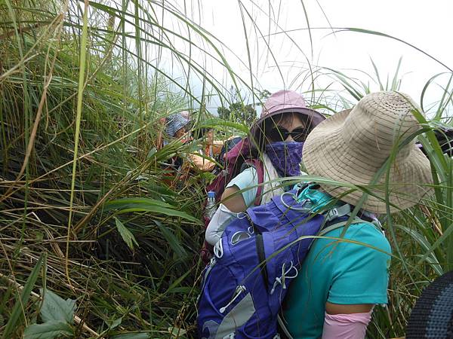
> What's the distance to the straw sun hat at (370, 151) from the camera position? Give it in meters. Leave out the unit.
1.889
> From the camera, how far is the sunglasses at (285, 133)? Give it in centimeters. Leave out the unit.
242.2
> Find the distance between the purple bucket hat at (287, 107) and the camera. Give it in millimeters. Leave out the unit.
2362
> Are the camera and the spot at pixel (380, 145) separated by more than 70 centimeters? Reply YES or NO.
YES
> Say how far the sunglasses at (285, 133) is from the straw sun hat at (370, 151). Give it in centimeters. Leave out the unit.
57.3
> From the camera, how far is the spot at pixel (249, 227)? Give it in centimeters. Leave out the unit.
200.3
